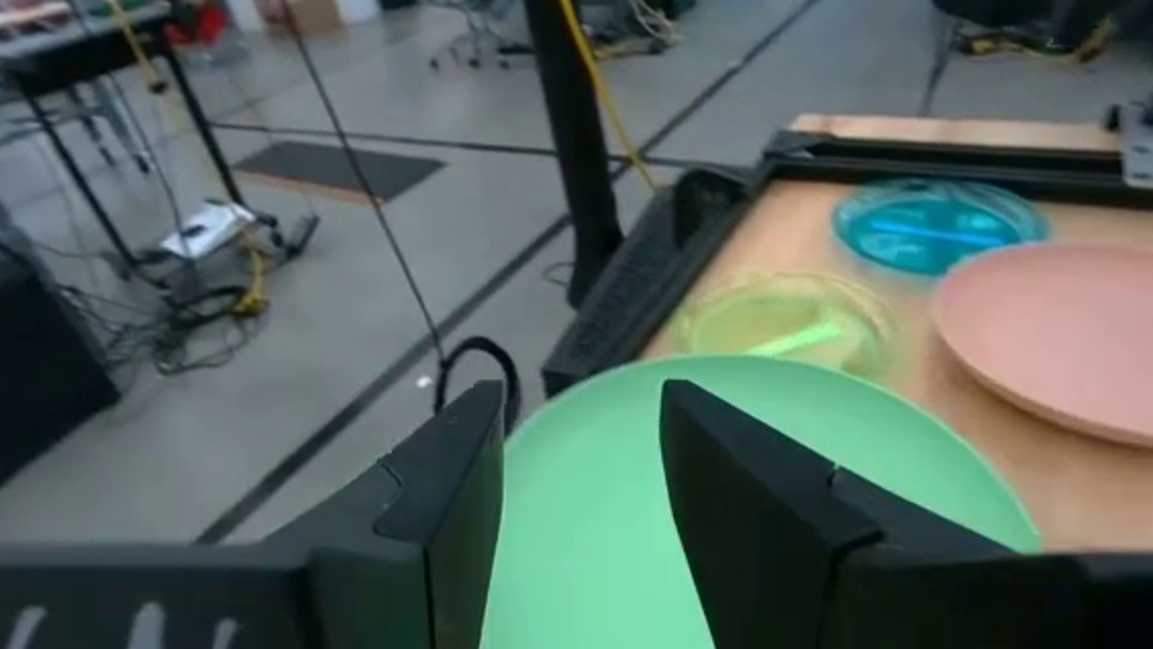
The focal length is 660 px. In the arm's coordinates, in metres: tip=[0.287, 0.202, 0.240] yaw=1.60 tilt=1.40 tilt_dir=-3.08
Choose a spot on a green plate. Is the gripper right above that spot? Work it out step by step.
Green plate: at (594, 492)
Where the gripper would land: below the image
Offset right in the image ≈ -0.013 m
Offset up in the image ≈ 0.156 m
Image right, in the arm's axes = (cos(yaw), sin(yaw)) = (cos(1.60), sin(1.60)) = (-0.029, 1.000)
Image up, in the arm's axes = (-sin(yaw), cos(yaw)) = (-1.000, -0.029)
Move = offset right × image right + offset up × image up = -0.013 × (-0.029, 1.000) + 0.156 × (-1.000, -0.029) = (-0.156, -0.018) m
New position = tip + move = (0.287, 0.202) + (-0.156, -0.018) = (0.131, 0.184) m
Distance to move = √((-0.156)² + (-0.018)²) = 0.157 m
Lined up (within 0.02 m)? 0.157 ≥ 0.02, so no
